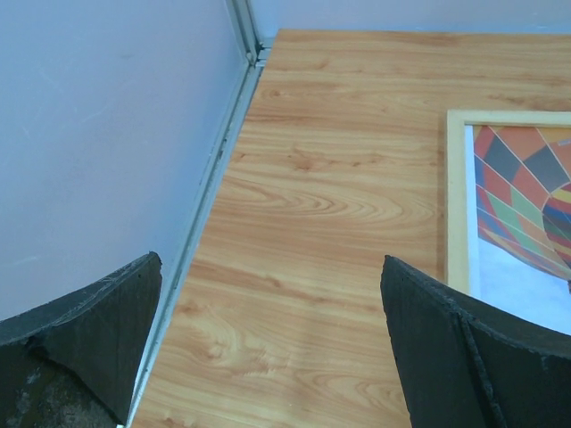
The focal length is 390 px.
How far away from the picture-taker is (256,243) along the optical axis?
47.9cm

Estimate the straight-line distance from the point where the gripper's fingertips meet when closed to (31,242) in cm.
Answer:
26.0

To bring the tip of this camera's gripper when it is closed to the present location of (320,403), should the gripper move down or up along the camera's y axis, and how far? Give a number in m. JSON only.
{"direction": "down", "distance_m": 0.170}

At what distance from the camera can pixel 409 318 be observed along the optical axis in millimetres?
119

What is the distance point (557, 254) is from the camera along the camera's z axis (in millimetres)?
408

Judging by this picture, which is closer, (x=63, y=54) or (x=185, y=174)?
(x=63, y=54)

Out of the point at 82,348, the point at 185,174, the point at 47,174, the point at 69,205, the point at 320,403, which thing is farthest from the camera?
the point at 185,174

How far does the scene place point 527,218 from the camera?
1.415 feet

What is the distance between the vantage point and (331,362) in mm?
399

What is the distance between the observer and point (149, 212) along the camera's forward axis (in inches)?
18.43

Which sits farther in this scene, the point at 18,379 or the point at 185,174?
the point at 185,174

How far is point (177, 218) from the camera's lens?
20.92 inches

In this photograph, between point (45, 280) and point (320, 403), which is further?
point (320, 403)

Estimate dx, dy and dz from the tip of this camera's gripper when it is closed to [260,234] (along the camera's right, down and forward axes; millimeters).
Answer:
(-25, 7, 335)

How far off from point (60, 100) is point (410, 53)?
0.494m

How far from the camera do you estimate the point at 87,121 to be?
0.356 metres

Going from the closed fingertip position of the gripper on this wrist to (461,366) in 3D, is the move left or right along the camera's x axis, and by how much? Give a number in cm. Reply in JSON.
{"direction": "right", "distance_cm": 4.6}

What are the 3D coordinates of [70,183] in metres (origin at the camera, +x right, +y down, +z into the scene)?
(-0.196, -0.028, 0.343)

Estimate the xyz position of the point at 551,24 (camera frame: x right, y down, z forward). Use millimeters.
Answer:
(384, -274, 566)

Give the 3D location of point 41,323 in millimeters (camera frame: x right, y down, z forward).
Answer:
(-51, 23, 79)

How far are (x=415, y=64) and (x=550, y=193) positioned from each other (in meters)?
0.268

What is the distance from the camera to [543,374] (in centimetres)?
6.2

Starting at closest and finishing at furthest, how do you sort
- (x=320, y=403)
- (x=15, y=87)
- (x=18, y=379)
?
(x=18, y=379) < (x=15, y=87) < (x=320, y=403)

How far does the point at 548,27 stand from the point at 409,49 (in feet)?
0.632

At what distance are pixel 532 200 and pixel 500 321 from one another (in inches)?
16.67

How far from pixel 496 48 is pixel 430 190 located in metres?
0.270

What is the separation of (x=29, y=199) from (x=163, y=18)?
27.0cm
